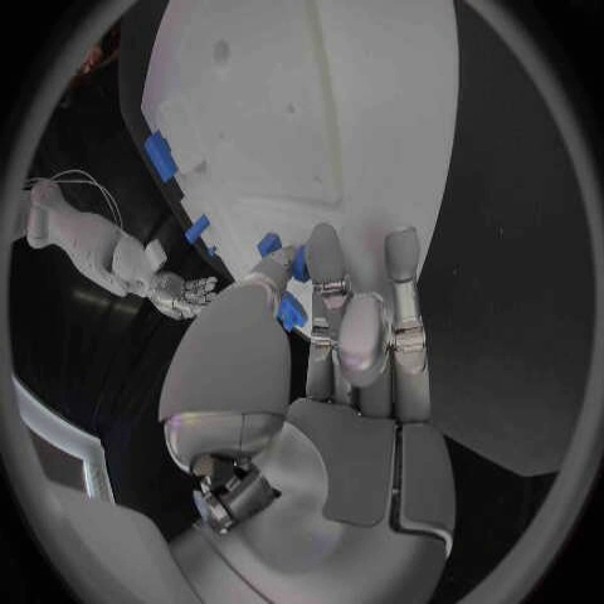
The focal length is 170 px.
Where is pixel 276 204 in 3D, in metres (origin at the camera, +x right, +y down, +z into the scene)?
(-0.023, -0.062, 0.123)

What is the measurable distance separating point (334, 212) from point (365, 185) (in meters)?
0.025

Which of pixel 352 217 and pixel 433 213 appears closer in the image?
pixel 433 213

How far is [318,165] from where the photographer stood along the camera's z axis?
3.07 inches

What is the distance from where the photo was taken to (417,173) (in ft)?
0.202

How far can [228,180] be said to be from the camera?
0.124m

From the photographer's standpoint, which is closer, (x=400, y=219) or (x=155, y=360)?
(x=400, y=219)

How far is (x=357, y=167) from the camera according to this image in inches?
3.03

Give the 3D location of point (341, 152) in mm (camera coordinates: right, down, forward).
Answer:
(18, -63, 75)

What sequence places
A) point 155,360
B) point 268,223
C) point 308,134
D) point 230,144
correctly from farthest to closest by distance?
point 155,360
point 268,223
point 230,144
point 308,134

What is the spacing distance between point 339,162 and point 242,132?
67 millimetres

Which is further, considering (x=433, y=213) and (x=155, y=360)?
(x=155, y=360)

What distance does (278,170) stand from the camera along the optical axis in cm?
9.3

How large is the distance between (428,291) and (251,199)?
0.150 metres

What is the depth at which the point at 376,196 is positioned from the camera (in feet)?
0.270

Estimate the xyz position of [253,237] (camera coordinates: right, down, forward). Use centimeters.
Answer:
(-5.5, -5.6, 16.7)

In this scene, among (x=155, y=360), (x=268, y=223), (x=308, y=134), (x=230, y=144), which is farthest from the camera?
(x=155, y=360)

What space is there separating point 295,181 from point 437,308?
12.5 centimetres

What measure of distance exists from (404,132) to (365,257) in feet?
0.231

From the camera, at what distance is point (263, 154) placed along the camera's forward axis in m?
0.090

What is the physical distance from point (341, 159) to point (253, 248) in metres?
0.131

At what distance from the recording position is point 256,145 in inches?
3.45

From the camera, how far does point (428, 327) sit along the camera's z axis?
126 mm
